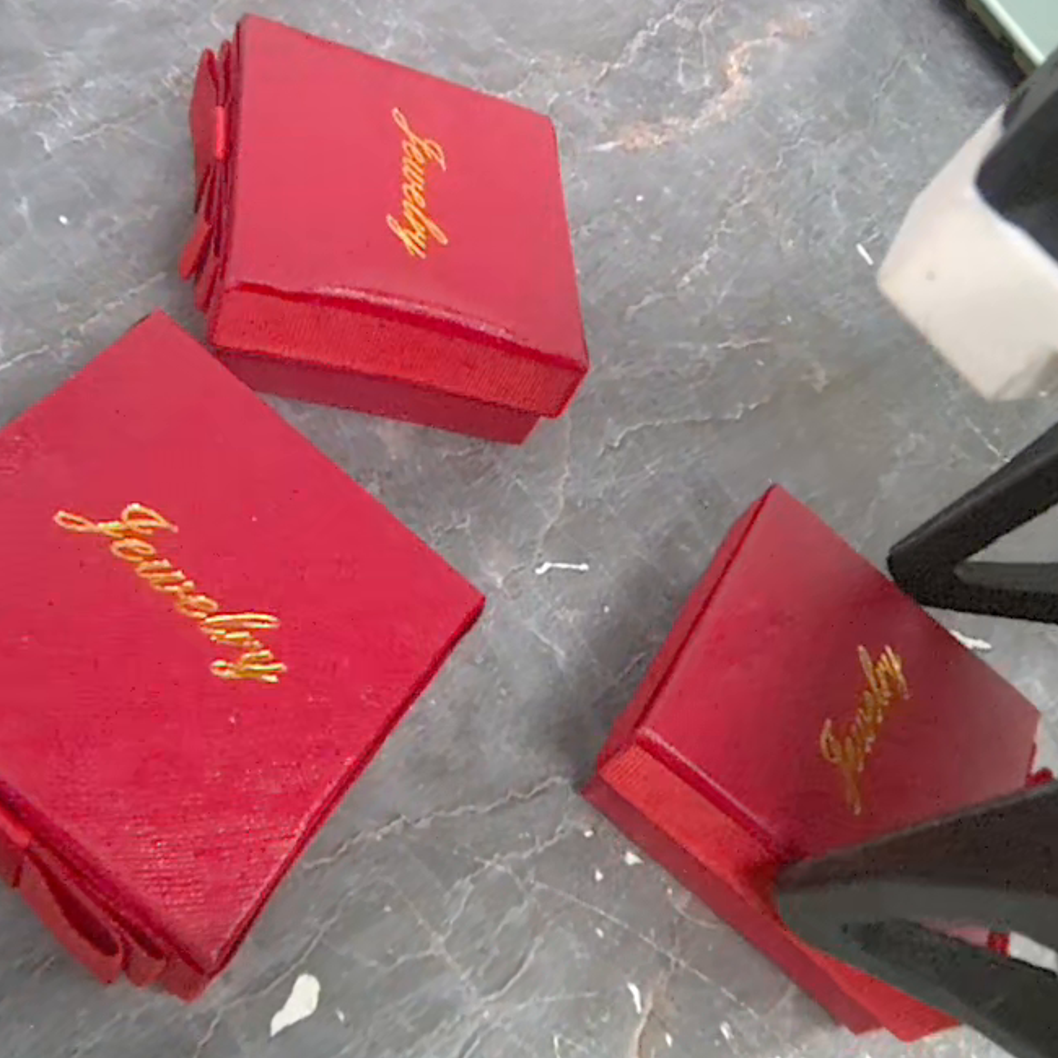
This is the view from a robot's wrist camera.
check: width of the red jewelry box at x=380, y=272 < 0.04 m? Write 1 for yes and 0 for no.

0

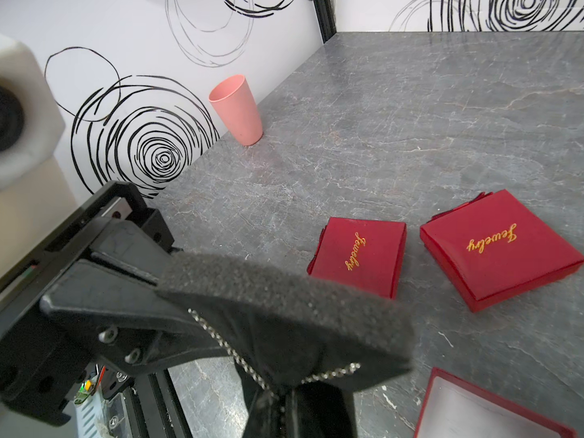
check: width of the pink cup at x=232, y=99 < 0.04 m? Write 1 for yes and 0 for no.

0

